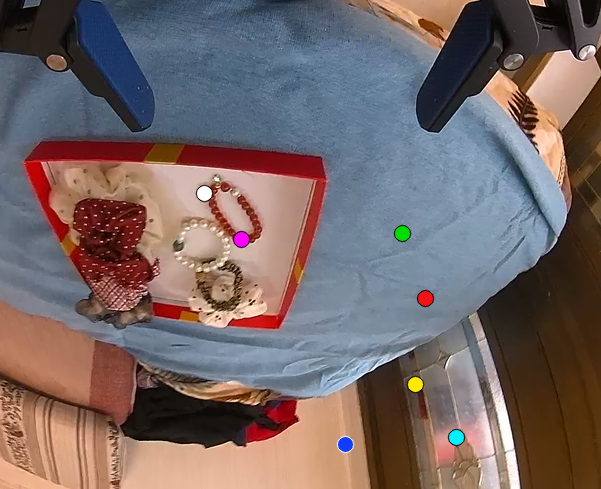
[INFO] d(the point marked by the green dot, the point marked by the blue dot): 113.8 centimetres
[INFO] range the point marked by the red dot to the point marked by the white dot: 36.5 centimetres
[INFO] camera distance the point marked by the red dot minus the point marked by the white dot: 19.3 centimetres
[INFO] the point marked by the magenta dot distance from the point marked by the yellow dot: 95.8 centimetres
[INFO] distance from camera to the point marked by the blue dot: 108.6 centimetres
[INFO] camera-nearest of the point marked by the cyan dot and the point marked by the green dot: The point marked by the green dot
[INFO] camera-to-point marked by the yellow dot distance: 96.8 centimetres
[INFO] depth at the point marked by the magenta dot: 30.2 centimetres
